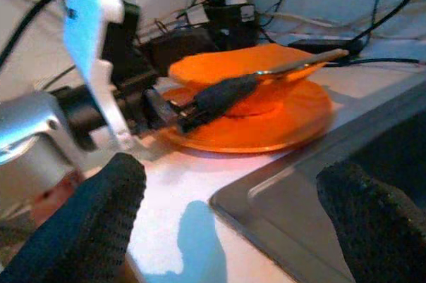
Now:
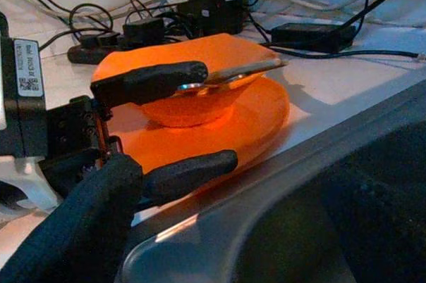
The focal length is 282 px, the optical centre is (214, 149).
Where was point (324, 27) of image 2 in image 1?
[335, 42]
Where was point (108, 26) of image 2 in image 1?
hidden
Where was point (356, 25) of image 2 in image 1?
[364, 39]
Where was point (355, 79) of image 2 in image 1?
[371, 80]
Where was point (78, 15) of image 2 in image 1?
hidden
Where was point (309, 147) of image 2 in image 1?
[354, 125]
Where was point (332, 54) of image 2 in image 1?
[344, 63]
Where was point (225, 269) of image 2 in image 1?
hidden
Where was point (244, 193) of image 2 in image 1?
[316, 155]
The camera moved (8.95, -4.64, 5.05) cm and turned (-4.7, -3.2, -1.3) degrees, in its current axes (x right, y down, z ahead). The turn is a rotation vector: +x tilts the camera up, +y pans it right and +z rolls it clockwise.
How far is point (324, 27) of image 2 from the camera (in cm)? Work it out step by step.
Match in image 1: (335, 42)
Lens distortion: small
Without the rotation = (335, 42) rotated by (4.7, 3.2, 1.3) degrees = (362, 14)
Disparity in x = 362 - 324 = 38 px
Pixels from centre = 362 - 214 = 148 px
Depth = (focal length × move right - pixels from centre × move ahead) / disparity = (282 × 8.95 - 148 × 5.05) / 38 = (2523.9 - 747.4) / 38 = 1776.5 / 38 = 46.8 cm
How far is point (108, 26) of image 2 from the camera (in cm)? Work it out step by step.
Match in image 1: hidden, so can't triangulate
Depth by eye ≈ 67.4 cm
